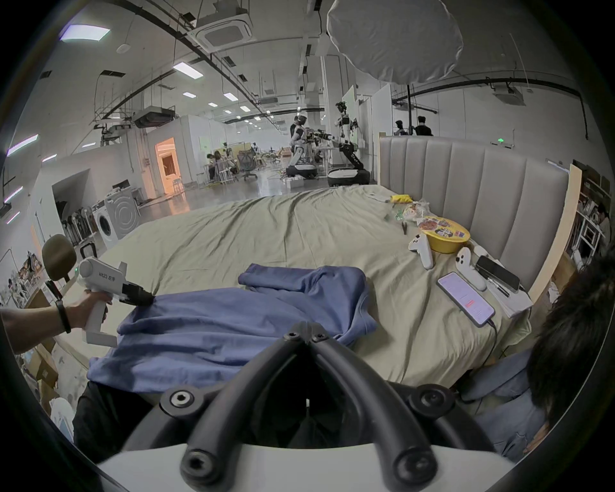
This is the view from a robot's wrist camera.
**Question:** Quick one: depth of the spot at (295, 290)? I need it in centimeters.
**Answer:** 38.2

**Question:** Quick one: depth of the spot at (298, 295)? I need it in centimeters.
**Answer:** 36.3

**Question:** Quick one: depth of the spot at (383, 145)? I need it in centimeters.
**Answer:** 99.3

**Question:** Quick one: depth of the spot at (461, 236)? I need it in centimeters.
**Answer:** 42.5

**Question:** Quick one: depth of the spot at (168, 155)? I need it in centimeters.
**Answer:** 531.7

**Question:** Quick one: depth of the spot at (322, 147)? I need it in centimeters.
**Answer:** 370.1

